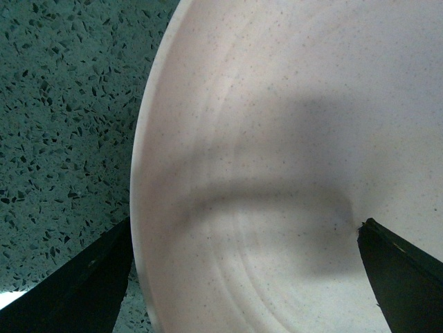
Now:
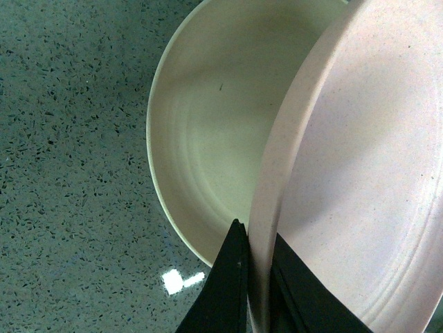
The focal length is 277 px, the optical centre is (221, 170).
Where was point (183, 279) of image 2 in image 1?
out of view
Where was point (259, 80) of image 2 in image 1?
out of view
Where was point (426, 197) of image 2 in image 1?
out of view
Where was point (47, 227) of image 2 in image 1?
out of view
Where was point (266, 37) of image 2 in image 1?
out of view
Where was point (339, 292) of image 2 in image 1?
out of view
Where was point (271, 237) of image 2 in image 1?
moved
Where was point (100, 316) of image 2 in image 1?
out of view
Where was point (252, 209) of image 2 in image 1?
moved
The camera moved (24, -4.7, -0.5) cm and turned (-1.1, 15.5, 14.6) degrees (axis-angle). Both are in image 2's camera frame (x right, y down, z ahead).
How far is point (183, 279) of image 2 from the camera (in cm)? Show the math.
In image 1: out of view, so can't triangulate
Estimated depth ~ 19.8 cm
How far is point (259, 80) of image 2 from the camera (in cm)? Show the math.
In image 1: out of view, so can't triangulate
Estimated depth ~ 20.7 cm
